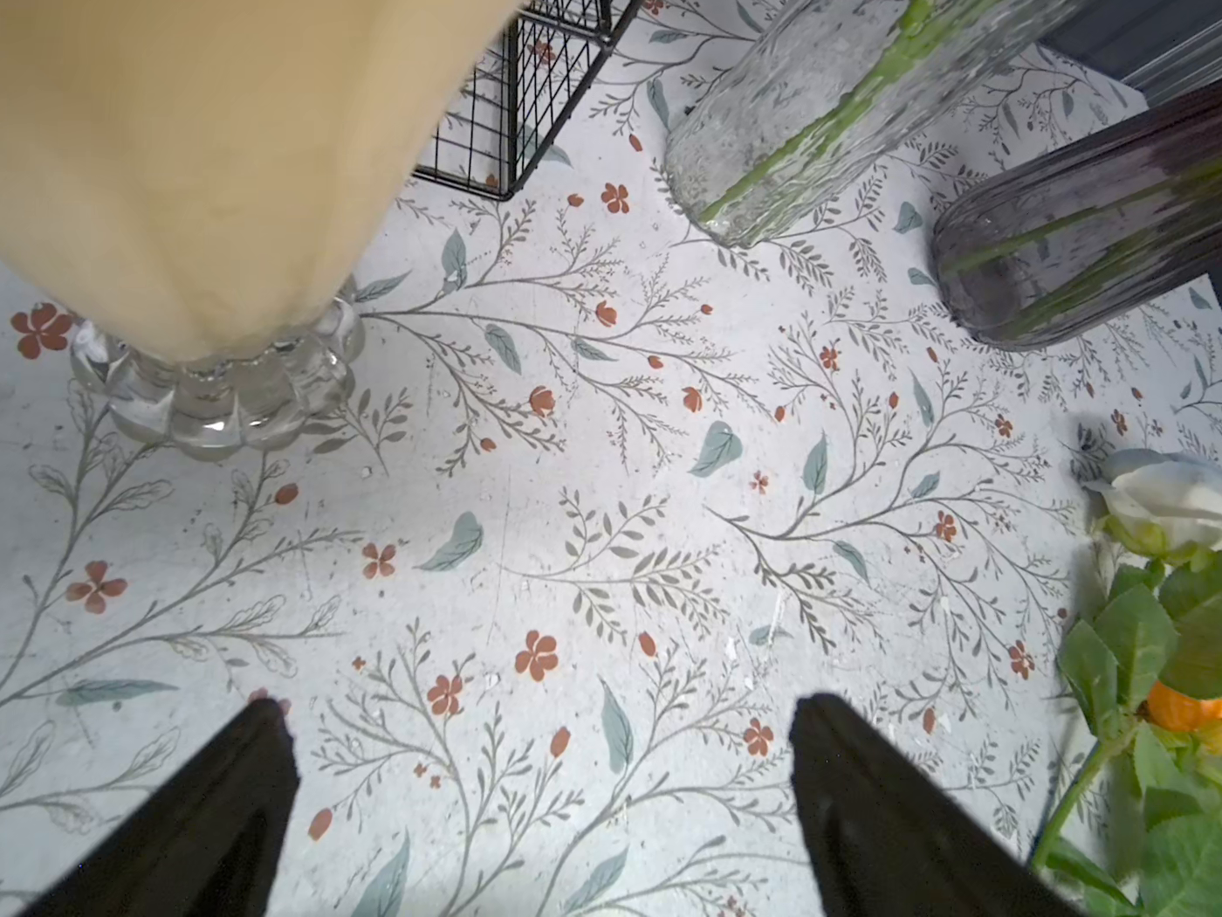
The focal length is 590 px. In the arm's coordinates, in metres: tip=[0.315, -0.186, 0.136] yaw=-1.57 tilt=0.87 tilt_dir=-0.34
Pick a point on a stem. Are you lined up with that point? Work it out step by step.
Stem: at (1116, 744)
Spot straight below the gripper: (406, 666)
Error right in the picture ≈ 0.350 m
Error up in the picture ≈ -0.043 m
Picture right, in the arm's axes = (cos(yaw), sin(yaw)) = (cos(-1.57), sin(-1.57)) = (0.001, -1.000)
Picture up, in the arm's axes = (-sin(yaw), cos(yaw)) = (1.000, 0.001)
Move = error right * picture right + error up * picture up = 0.350 * (0.001, -1.000) + (-0.043) * (1.000, 0.001) = (-0.043, -0.350) m
New position = tip + move = (0.315, -0.186) + (-0.043, -0.350) = (0.272, -0.536) m
Distance to move = sqrt((-0.043)^2 + (-0.350)^2) = 0.353 m
Lined up (within 0.02 m)? 0.353 >= 0.02, so no
